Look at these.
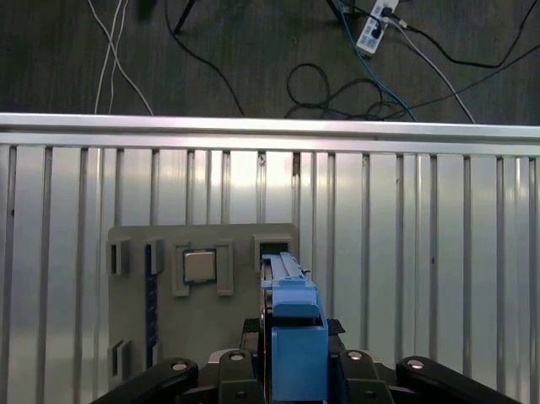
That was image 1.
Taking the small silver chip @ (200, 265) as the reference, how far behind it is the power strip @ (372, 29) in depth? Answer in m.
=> 0.867
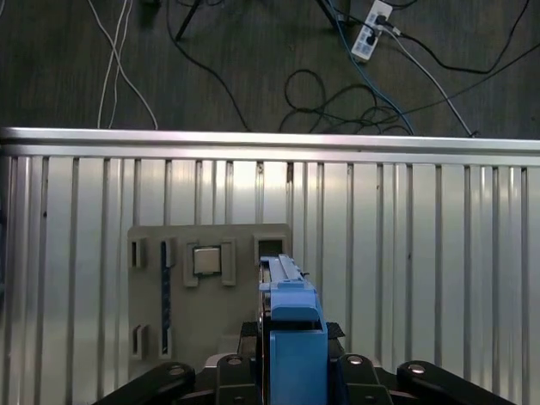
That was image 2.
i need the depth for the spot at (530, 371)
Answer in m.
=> 0.451
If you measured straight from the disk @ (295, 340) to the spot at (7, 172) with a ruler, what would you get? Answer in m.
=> 0.479
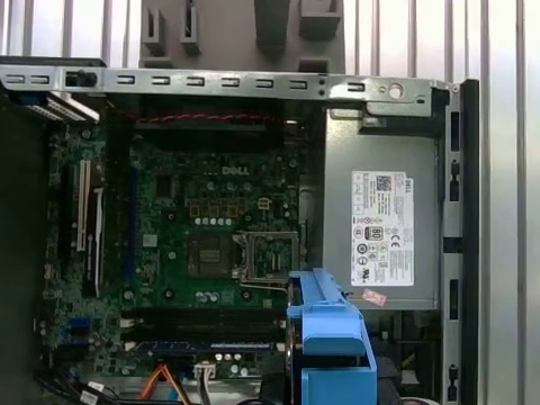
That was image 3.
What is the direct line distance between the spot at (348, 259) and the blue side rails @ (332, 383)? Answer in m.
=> 0.179
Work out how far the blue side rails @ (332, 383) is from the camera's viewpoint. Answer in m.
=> 0.121
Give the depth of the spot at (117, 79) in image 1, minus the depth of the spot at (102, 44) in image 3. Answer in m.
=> 0.757
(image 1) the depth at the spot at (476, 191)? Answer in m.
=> 0.388
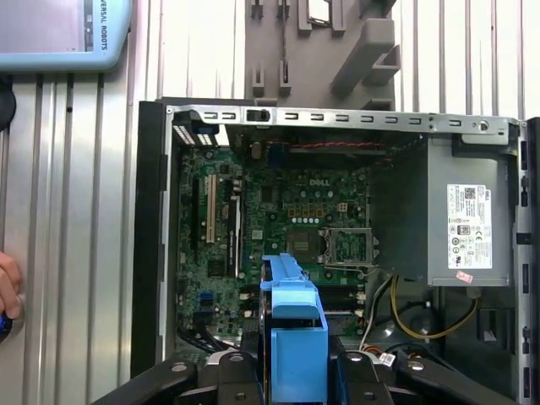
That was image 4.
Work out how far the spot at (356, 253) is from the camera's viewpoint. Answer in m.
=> 0.439
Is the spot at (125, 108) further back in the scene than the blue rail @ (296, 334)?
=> Yes.
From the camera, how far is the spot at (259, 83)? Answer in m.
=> 0.434
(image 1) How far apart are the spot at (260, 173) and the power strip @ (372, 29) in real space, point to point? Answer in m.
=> 1.113
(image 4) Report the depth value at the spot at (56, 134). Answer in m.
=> 0.445
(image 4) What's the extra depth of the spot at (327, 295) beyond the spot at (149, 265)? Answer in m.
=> 0.159
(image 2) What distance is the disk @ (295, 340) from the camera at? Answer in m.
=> 0.121
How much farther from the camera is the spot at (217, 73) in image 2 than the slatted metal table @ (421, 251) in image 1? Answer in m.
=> 0.923
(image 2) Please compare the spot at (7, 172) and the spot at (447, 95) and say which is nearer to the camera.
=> spot at (7, 172)
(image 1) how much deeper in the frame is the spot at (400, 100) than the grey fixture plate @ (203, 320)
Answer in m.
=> 0.886
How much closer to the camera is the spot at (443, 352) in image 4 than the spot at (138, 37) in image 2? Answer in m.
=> 0.868
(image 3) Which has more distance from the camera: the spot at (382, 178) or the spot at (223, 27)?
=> spot at (223, 27)
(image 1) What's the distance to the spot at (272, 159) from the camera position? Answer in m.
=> 0.382
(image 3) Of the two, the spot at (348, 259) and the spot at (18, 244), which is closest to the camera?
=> spot at (348, 259)
